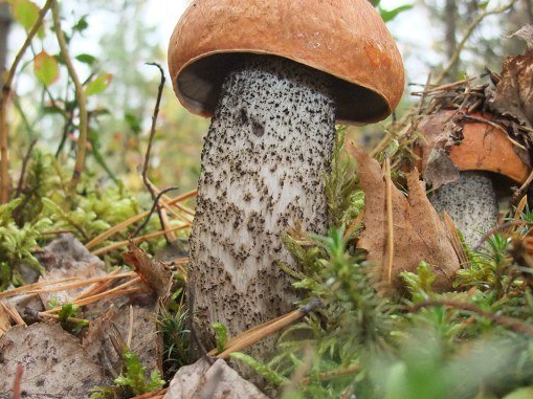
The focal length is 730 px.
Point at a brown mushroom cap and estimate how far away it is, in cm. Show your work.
Location: (289, 35)
Endpoints: (178, 24), (400, 56)
Size in the image = √((400 - 178)² + (56 - 24)²) = 224 px
Real size ≈ 7.5 cm
Distance = focal length · real size / size in the image = 730 · 7.5 / 224 = 24.4 cm
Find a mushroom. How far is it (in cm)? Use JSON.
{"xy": [269, 124], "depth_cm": 26.5}
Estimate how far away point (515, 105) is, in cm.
30.6
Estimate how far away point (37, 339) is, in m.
0.25
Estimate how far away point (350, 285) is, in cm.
20.1
